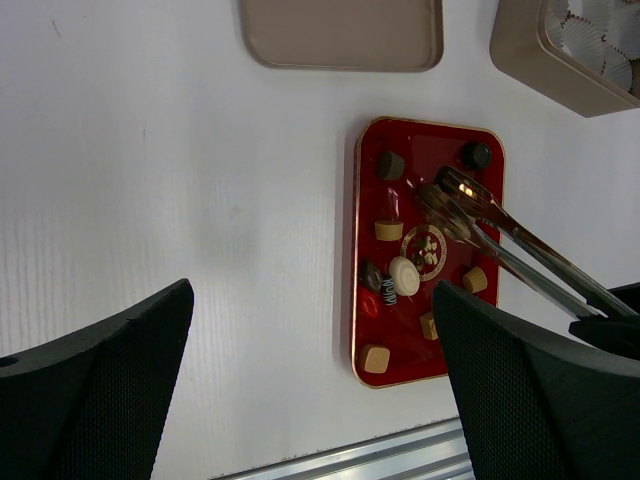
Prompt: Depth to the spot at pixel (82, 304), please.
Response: around 0.269 meters

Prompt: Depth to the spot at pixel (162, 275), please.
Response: around 0.288 meters

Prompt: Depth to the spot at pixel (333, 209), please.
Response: around 0.339 meters

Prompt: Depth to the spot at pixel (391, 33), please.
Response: around 0.346 meters

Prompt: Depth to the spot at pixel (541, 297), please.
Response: around 0.452 meters

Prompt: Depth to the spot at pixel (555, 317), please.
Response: around 0.465 meters

